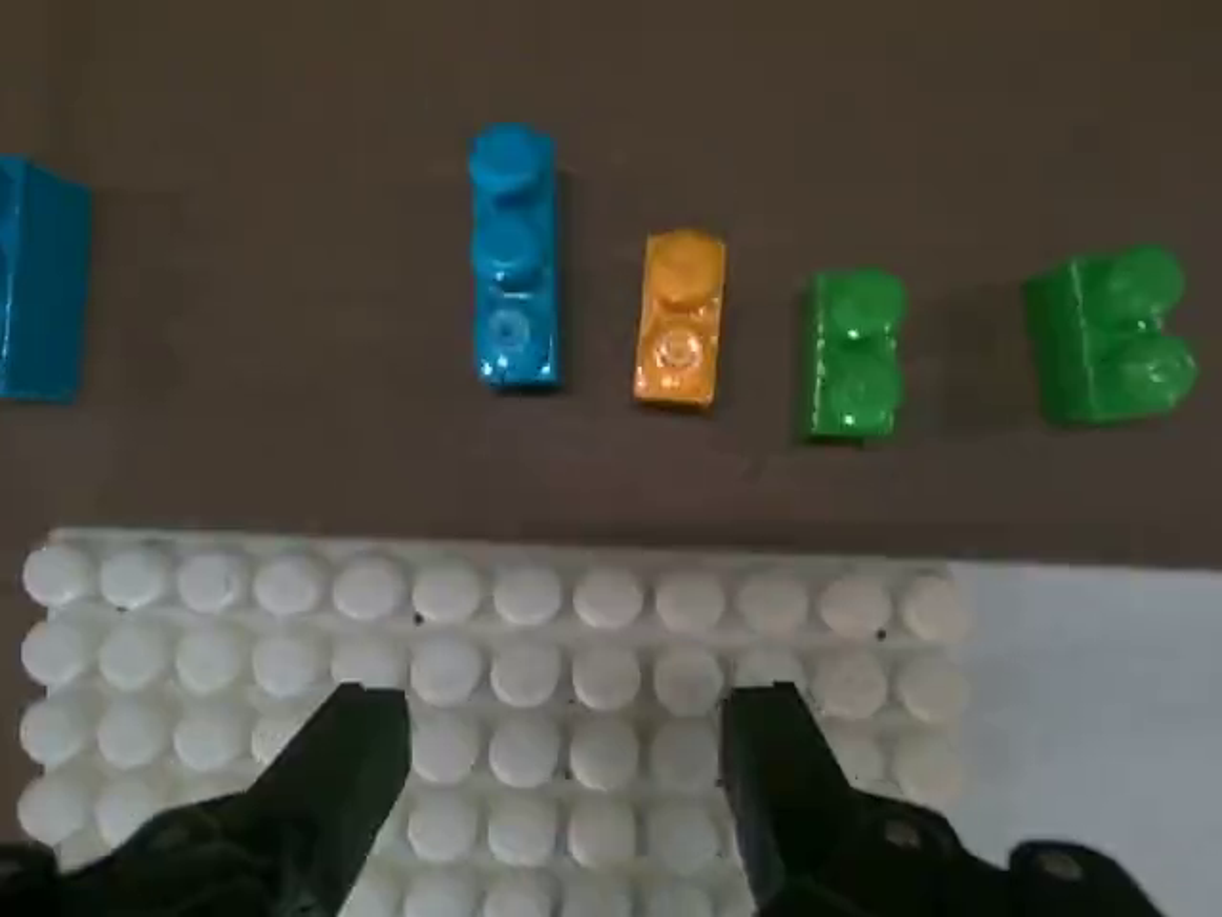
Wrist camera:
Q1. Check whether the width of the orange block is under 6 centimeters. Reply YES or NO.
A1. YES.

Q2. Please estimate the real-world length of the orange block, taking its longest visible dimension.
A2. 6 centimeters.

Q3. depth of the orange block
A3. 27 centimeters.

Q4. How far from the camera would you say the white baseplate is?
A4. 29 centimeters.

